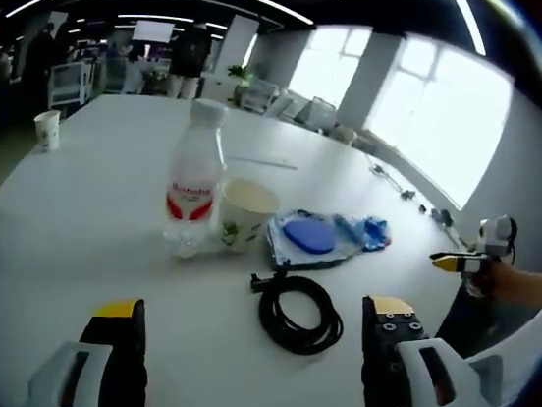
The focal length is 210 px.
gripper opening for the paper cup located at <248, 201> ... 6.3cm.
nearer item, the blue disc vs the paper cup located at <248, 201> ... The paper cup.
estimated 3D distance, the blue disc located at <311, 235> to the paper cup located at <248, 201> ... 13.5cm.
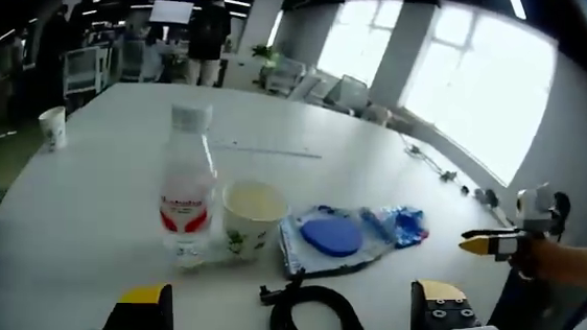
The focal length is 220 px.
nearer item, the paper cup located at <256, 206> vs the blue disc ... The paper cup.
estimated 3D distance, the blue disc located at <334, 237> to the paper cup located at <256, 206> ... 13.6cm.
